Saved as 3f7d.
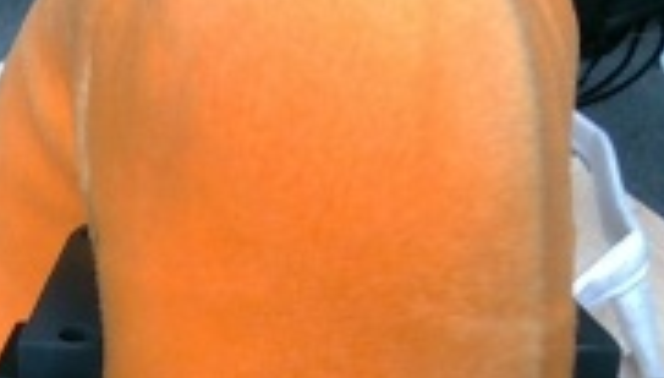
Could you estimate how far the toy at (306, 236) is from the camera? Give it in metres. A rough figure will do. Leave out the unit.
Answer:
0.07
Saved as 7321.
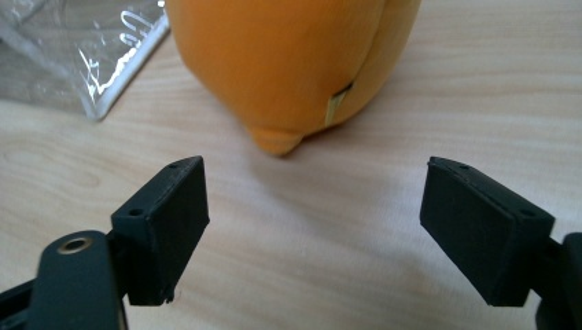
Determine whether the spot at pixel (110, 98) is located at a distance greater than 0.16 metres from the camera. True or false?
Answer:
true
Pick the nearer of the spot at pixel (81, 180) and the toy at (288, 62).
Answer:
toy at (288, 62)
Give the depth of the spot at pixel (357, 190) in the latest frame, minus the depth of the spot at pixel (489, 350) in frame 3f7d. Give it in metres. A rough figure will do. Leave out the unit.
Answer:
0.07
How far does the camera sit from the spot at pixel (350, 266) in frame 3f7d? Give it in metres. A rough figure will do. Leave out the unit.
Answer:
0.07
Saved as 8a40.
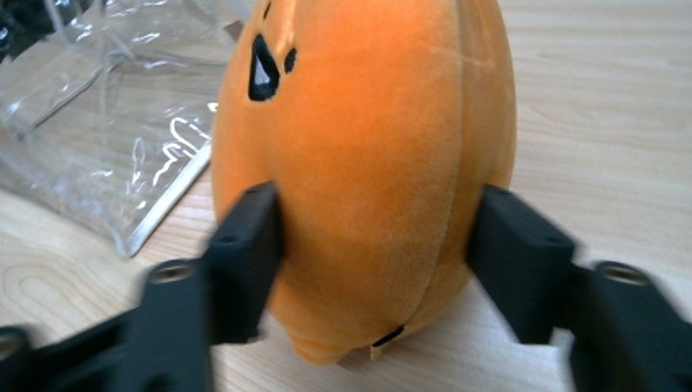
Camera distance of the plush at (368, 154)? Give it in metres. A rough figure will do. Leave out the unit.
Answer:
0.08
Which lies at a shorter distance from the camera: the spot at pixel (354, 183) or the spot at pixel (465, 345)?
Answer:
spot at pixel (354, 183)
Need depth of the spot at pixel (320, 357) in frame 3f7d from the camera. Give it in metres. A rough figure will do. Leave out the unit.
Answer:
0.07
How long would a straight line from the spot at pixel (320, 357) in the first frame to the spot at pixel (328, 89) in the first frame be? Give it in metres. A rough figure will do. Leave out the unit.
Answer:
0.02
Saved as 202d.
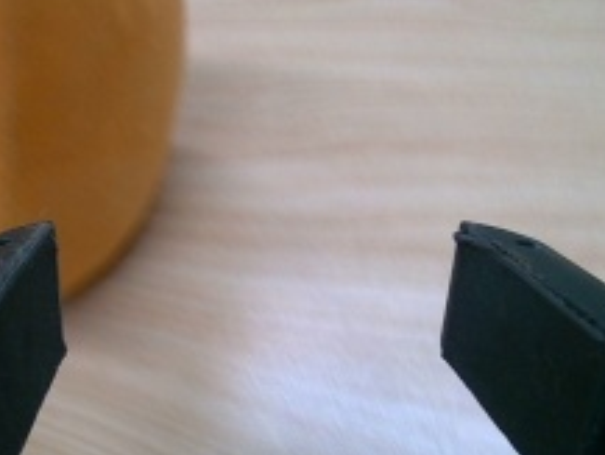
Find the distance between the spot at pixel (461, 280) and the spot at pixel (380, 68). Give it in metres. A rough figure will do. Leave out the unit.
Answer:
0.15
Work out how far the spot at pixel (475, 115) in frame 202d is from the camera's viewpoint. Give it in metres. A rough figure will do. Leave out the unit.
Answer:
0.22
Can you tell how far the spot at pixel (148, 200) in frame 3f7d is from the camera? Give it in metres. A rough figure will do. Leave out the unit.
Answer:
0.07
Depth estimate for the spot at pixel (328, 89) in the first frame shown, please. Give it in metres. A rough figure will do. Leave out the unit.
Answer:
0.07
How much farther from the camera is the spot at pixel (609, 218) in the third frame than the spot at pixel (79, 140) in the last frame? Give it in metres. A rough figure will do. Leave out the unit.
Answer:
0.03
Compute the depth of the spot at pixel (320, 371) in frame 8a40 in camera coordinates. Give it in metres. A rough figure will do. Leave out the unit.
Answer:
0.15
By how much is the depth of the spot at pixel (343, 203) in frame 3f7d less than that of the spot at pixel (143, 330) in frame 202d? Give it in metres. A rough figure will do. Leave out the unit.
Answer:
0.10
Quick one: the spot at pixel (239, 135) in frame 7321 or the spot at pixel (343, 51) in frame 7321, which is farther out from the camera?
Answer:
spot at pixel (239, 135) in frame 7321
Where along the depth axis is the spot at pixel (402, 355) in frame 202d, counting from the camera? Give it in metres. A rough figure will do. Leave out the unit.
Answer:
0.16
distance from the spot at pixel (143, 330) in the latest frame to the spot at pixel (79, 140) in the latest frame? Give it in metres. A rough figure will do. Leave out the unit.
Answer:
0.06
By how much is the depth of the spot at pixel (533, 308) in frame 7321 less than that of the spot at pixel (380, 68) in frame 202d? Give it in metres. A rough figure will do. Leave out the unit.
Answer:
0.15
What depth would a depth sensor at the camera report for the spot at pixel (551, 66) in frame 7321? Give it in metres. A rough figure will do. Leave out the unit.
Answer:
0.15
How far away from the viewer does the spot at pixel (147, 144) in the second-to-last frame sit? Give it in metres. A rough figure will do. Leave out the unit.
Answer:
0.29
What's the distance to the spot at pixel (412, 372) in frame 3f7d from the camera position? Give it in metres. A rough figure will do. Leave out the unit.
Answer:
0.07
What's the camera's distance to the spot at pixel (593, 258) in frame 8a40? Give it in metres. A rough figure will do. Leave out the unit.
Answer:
0.16
